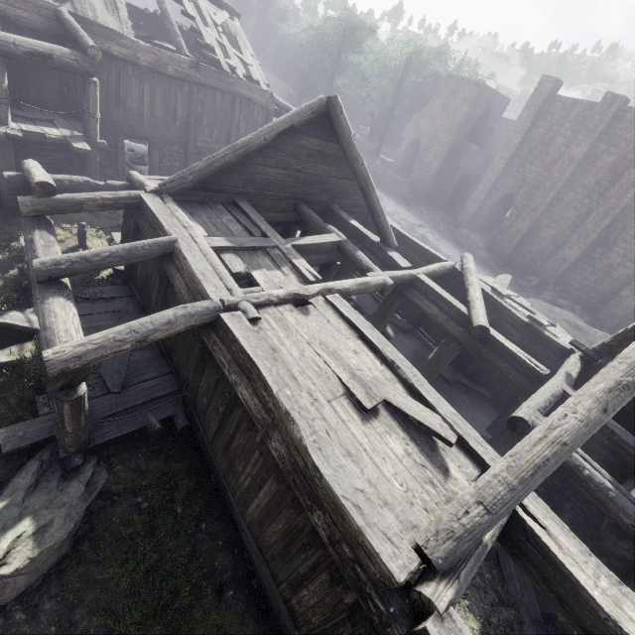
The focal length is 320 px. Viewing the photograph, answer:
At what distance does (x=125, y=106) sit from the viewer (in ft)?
42.3

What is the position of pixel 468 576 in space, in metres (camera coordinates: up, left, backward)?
(-2.91, -1.70, -3.56)

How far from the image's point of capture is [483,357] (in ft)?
28.2

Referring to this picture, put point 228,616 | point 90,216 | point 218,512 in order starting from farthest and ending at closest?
point 90,216
point 218,512
point 228,616

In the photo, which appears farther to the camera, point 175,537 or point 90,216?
point 90,216

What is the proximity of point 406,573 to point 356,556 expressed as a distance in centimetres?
59

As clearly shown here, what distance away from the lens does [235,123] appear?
54.4 ft

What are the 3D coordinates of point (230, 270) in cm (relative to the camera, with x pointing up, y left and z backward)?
(100, 185, -676)

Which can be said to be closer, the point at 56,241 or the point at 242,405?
the point at 242,405

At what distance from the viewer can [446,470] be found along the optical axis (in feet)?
15.4

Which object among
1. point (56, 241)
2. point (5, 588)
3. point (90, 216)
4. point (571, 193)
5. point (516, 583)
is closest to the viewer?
point (5, 588)

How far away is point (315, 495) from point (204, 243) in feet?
17.6

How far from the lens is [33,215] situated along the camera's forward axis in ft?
22.2

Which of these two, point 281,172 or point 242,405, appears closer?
point 242,405

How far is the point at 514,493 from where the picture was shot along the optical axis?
369 cm

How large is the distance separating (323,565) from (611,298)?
29241mm

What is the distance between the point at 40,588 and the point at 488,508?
6.52 meters

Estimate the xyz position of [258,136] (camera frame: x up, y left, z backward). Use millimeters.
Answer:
(4870, 1588, -8539)

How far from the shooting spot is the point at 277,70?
155ft

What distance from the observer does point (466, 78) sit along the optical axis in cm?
2917

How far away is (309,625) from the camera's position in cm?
462

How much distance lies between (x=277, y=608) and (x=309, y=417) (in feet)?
11.2

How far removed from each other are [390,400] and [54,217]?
12654 millimetres
